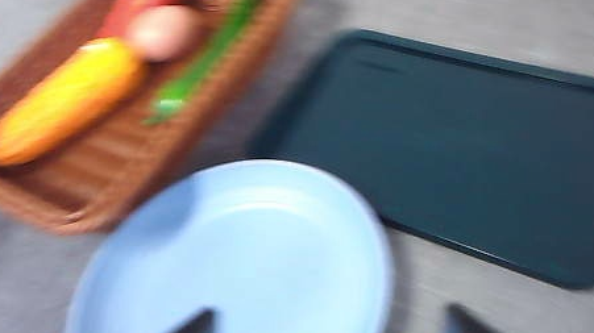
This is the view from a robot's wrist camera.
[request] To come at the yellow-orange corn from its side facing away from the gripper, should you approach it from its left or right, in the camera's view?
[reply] left
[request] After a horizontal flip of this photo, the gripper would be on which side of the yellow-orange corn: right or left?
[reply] left
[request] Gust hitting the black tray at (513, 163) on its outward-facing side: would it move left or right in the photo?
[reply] left
